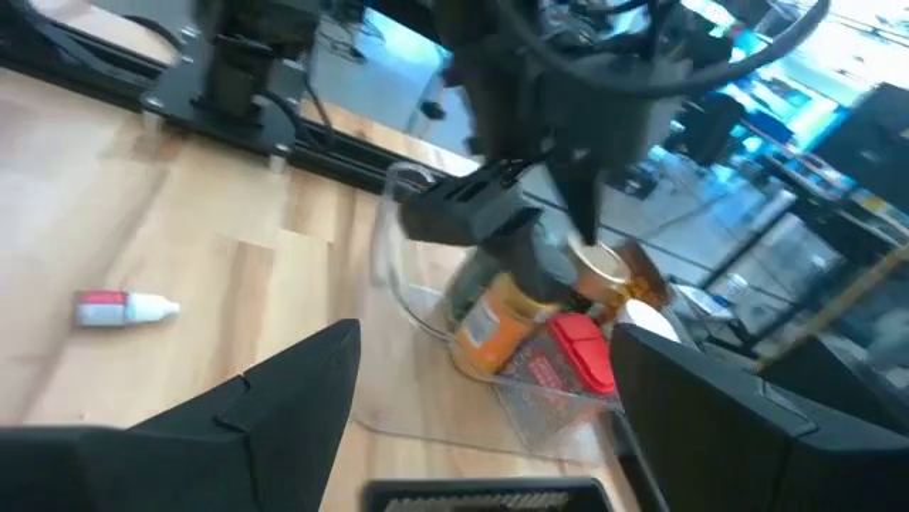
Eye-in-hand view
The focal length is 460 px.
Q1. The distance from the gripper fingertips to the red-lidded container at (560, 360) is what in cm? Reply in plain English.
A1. Roughly 22.6cm.

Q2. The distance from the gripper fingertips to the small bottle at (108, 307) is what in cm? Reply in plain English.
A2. Roughly 24.2cm.

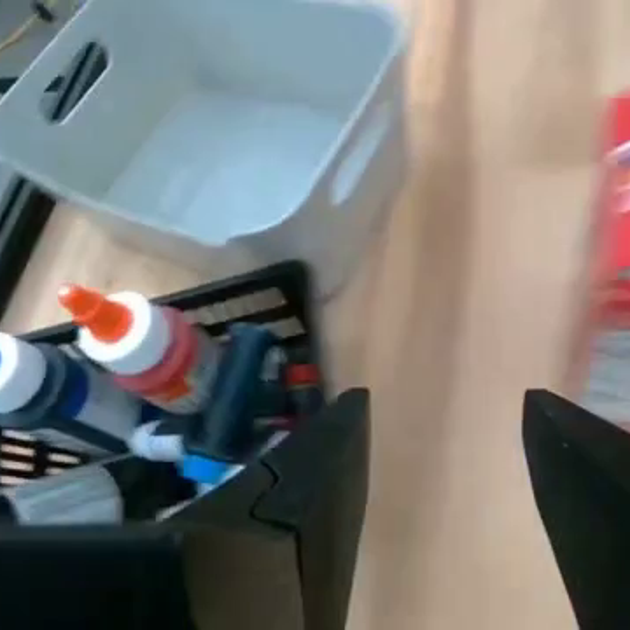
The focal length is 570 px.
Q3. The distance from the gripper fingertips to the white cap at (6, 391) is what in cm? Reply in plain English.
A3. Roughly 17.1cm.

